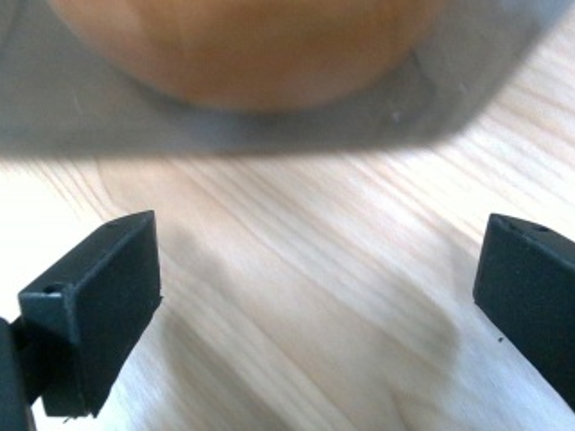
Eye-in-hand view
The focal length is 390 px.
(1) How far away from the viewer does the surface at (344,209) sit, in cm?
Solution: approx. 12.4 cm
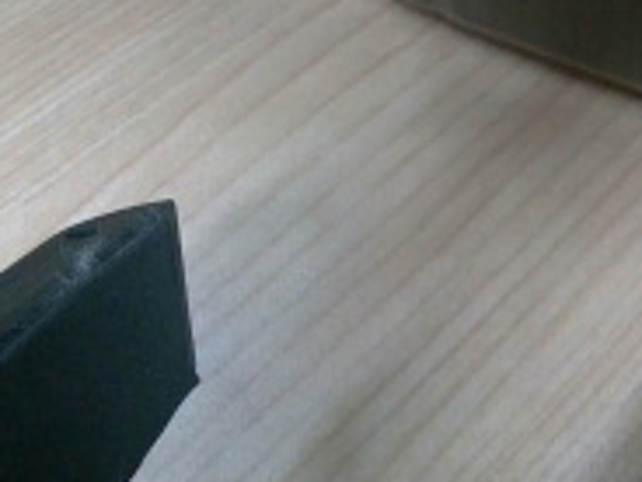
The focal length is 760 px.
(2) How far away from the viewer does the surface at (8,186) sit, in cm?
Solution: approx. 15.4 cm
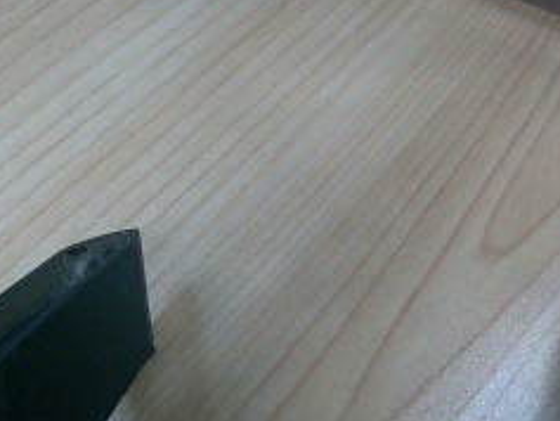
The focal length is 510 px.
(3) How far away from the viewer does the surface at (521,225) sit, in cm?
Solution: approx. 10.2 cm
